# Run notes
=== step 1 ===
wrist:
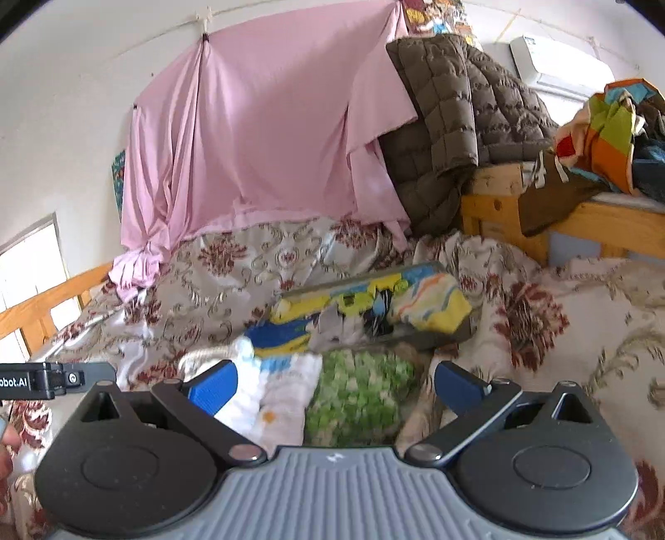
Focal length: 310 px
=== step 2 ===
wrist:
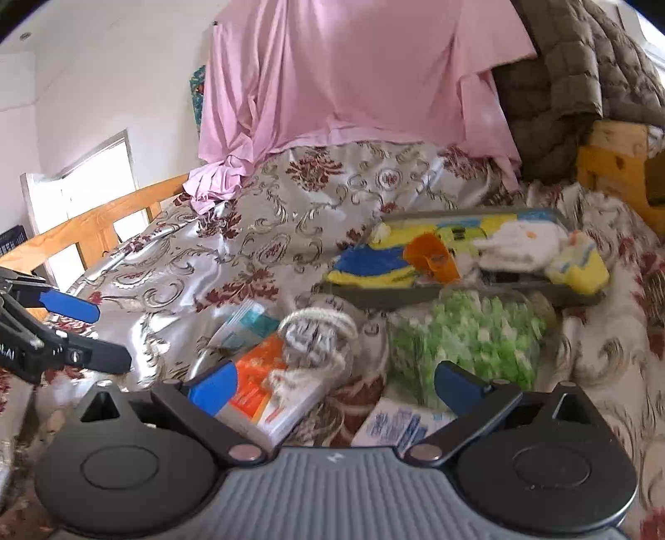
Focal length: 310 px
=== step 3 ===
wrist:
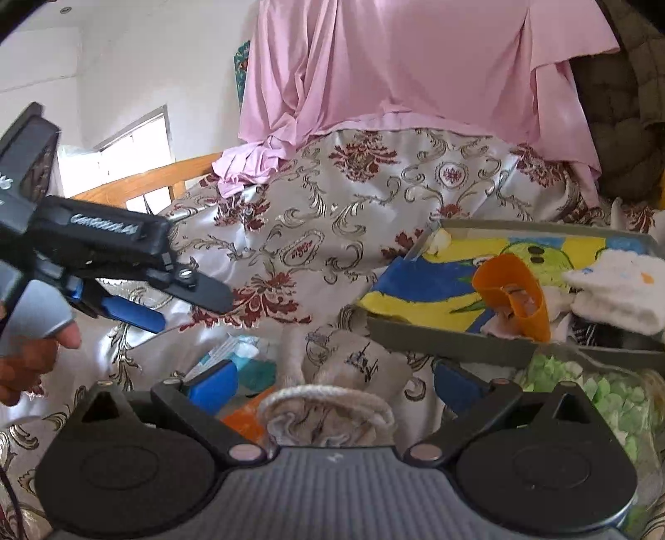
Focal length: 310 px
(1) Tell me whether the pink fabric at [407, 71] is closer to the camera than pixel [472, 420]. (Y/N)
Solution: N
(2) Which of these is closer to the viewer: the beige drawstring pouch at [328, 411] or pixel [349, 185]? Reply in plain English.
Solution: The beige drawstring pouch at [328, 411] is in front.
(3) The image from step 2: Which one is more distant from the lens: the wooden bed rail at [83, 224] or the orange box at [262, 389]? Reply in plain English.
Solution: It's the wooden bed rail.
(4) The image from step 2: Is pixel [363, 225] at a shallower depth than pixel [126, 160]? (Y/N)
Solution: Y
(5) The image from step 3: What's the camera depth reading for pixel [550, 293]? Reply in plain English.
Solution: Around 24.5 cm.
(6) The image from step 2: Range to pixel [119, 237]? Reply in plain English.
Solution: I'd say 62.3 cm.
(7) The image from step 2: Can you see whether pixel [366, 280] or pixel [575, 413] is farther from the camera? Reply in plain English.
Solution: It's pixel [366, 280].
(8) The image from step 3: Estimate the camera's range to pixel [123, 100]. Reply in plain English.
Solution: Roughly 128.8 cm.
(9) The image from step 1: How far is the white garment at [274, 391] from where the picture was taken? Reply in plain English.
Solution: Around 28.1 cm.
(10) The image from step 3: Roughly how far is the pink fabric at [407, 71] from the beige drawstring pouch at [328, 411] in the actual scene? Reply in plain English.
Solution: I'd say 96.6 cm.
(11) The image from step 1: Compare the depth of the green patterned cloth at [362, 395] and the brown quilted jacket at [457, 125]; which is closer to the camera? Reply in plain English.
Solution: The green patterned cloth, by the look of it.
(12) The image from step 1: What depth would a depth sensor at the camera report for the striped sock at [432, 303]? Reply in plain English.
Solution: 39.7 cm, roughly.
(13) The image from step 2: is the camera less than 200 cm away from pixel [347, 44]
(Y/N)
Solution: Y
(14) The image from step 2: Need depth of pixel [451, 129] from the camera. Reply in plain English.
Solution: 87.1 cm.
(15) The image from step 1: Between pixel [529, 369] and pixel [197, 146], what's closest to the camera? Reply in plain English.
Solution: Pixel [529, 369], by the look of it.
